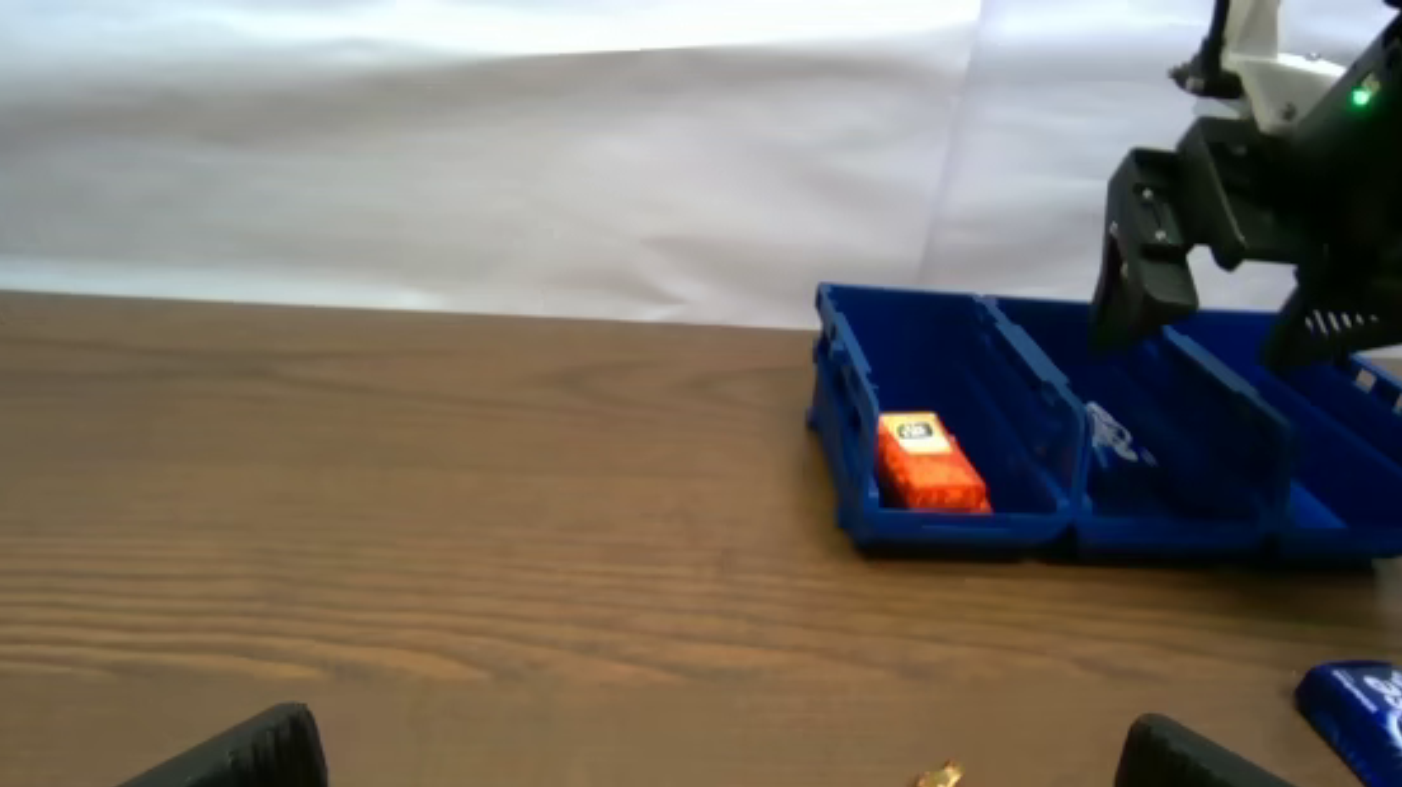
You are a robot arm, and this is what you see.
open gripper how much for the orange box, in mm?
43 millimetres
Which has the larger depth value, the orange box or the blue tray?
the blue tray
